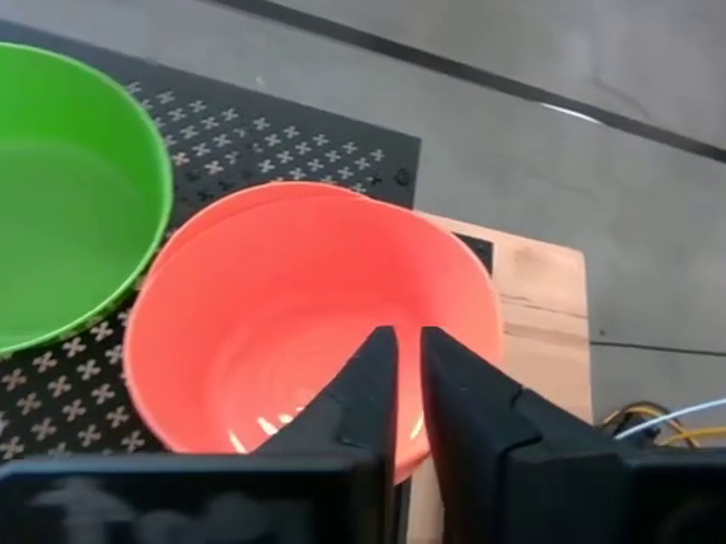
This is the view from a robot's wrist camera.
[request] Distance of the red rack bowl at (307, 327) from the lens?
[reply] 185 millimeters
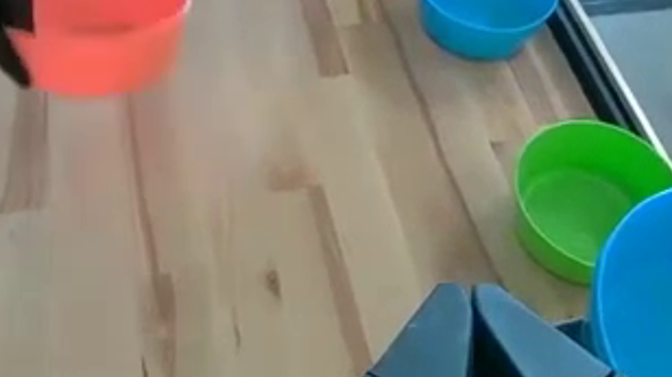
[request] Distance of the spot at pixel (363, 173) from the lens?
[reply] 510 millimeters
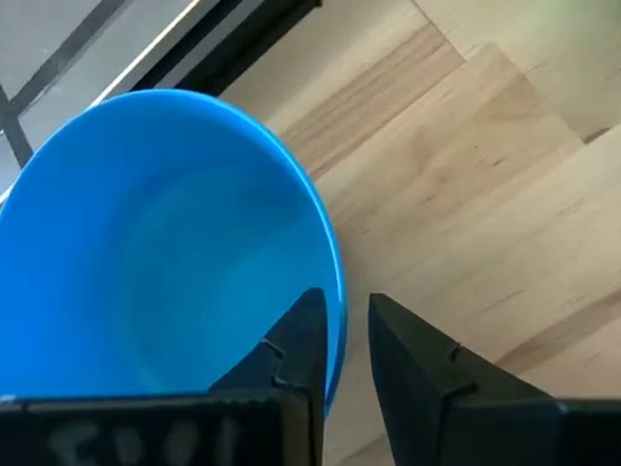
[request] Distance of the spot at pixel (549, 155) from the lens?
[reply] 123 millimeters
